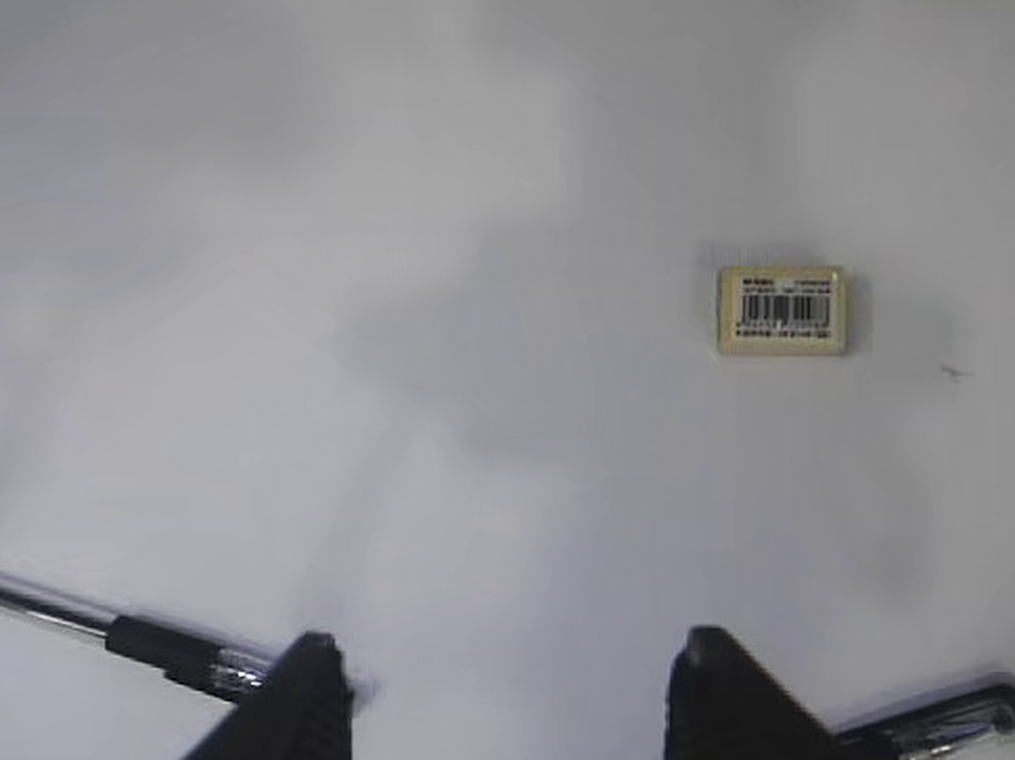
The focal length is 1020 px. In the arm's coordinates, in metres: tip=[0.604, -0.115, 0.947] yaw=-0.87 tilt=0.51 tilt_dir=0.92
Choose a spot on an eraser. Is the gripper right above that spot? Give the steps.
Eraser: pixel (779, 310)
Spot straight below the gripper: (559, 578)
Error right in the image ≈ 0.059 m
Error up in the image ≈ 0.070 m
Image right, in the arm's axes = (cos(yaw), sin(yaw)) = (cos(-0.87), sin(-0.87)) = (0.645, -0.764)
Image up, in the arm's axes = (-sin(yaw), cos(yaw)) = (0.764, 0.645)
Move = error right × image right + error up × image up = 0.059 × (0.645, -0.764) + 0.070 × (0.764, 0.645) = (0.092, 0.000) m
New position = tip + move = (0.604, -0.115) + (0.092, 0.000) = (0.696, -0.115) m
Length of the move = √(0.092² + 0.000²) = 0.092 m
Lined up (within 0.02 m)? 0.092 ≥ 0.02, so no
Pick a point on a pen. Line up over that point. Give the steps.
Pen: pixel (993, 714)
Spot straight below the gripper: (559, 578)
Error right in the image ≈ 0.107 m
Error up in the image ≈ -0.033 m
Image right, in the arm's axes = (cos(yaw), sin(yaw)) = (cos(-0.87), sin(-0.87)) = (0.645, -0.764)
Image up, in the arm's axes = (-sin(yaw), cos(yaw)) = (0.764, 0.645)
Move = error right × image right + error up × image up = 0.107 × (0.645, -0.764) + (-0.033) × (0.764, 0.645) = (0.044, -0.103) m
New position = tip + move = (0.604, -0.115) + (0.044, -0.103) = (0.648, -0.218) m
Length of the move = √(0.044² + (-0.103)²) = 0.112 m
Lined up to begin with (within 0.02 m)? 0.112 ≥ 0.02, so no
